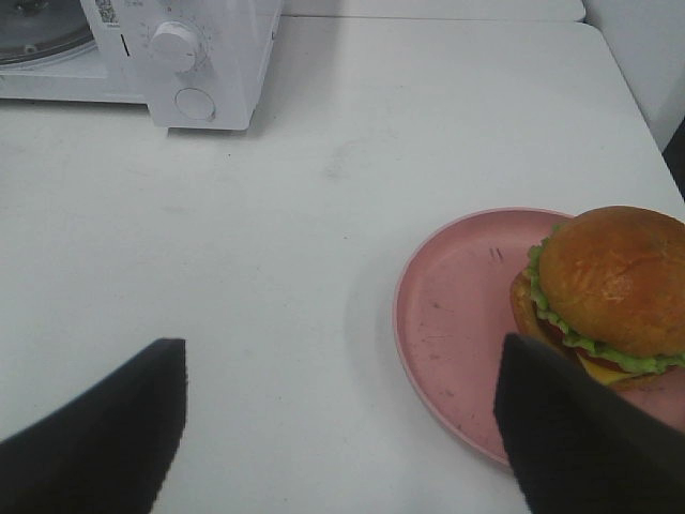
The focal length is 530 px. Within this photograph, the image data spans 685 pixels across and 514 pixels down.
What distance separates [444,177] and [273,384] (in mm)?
251

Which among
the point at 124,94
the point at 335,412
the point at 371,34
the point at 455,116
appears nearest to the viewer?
the point at 335,412

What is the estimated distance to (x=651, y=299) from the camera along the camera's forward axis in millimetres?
301

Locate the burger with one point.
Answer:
[608,291]

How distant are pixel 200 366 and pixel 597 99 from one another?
0.485m

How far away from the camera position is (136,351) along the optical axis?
392 mm

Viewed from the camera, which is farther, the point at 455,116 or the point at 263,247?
the point at 455,116

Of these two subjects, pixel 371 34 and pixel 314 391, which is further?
pixel 371 34

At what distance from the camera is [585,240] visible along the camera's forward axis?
12.98 inches

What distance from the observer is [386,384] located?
1.234 ft

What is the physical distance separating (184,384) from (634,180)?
49.7 centimetres

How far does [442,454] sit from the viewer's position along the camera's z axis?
0.347m

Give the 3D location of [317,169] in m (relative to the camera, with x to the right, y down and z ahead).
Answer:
(-0.025, -0.064, 0.508)

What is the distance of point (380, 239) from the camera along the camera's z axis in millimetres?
457

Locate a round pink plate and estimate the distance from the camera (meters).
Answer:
[457,322], 0.402 meters

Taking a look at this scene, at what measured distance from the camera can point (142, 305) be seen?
16.37 inches

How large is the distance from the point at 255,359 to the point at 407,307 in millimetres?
119

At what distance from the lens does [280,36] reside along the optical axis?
64.7 centimetres

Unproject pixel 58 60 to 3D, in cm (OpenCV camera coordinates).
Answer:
(-28.0, -17.3, 53.0)
